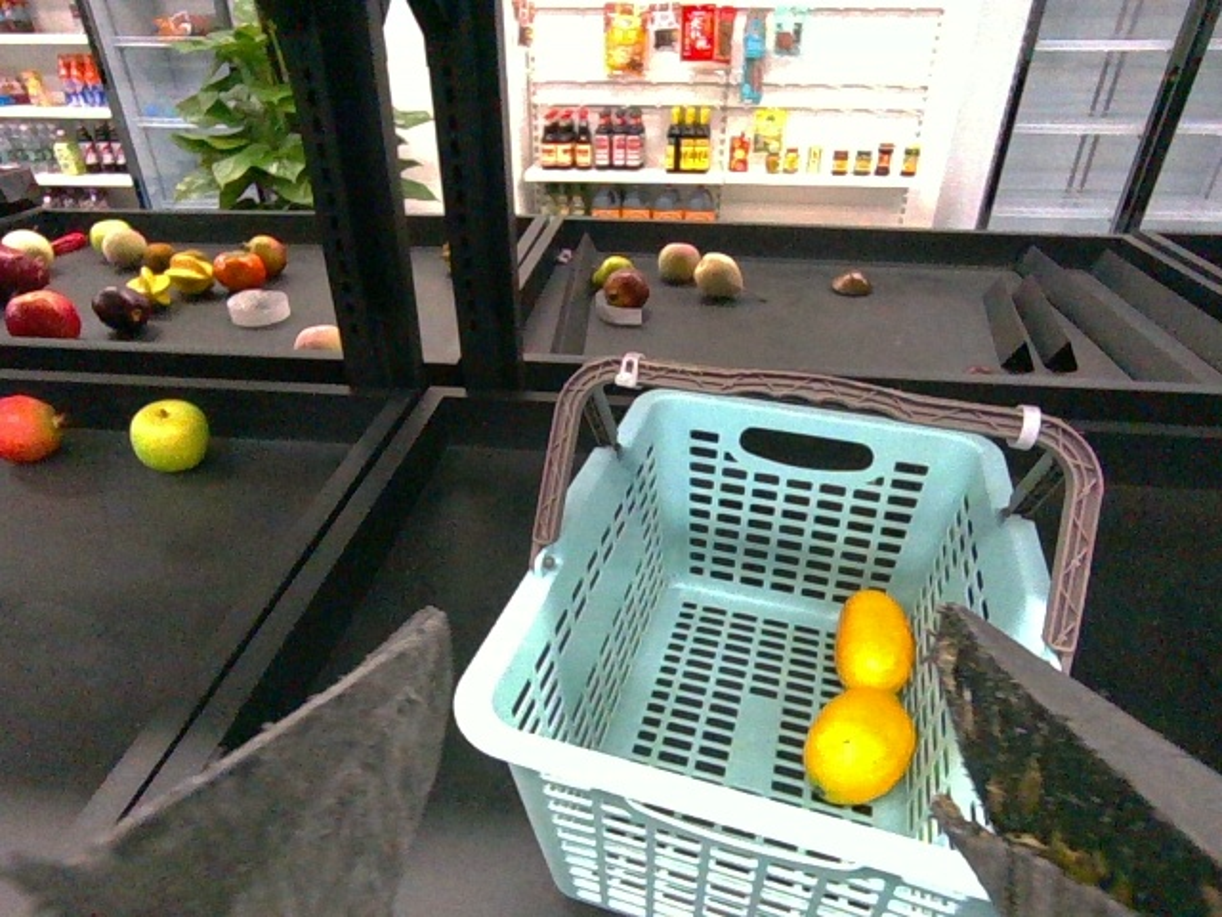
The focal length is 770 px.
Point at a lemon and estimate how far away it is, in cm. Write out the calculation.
Location: (875, 637)
Endpoints: (837, 636), (915, 645)
Size in the image = √((915 - 837)² + (645 - 636)²) = 79 px
Physical size ≈ 5.7 cm
Distance from the camera = focal length · physical size / size in the image = 770 · 5.7 / 79 = 55.6 cm
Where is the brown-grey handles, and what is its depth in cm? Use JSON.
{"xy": [821, 396], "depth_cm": 40.0}
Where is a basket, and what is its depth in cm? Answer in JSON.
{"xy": [575, 629], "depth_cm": 48.5}
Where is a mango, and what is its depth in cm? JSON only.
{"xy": [860, 746], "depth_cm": 50.8}
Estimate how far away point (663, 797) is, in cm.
32.5
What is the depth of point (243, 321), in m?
1.293
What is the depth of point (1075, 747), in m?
0.077
